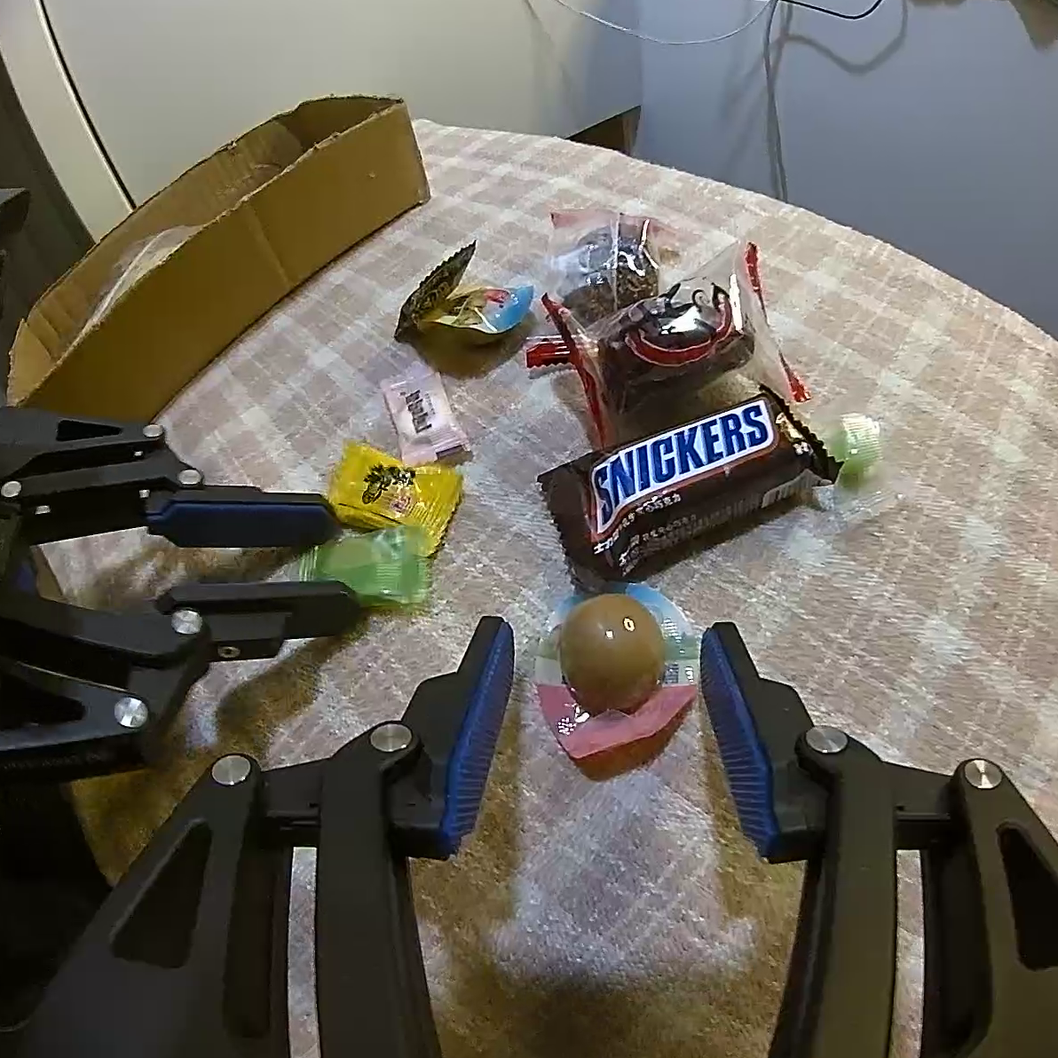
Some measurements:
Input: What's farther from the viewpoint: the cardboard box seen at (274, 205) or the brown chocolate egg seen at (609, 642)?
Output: The cardboard box.
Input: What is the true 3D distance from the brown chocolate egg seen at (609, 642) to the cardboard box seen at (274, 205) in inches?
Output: About 9.5 inches.
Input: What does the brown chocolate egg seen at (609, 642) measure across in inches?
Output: About 1.0 inches.
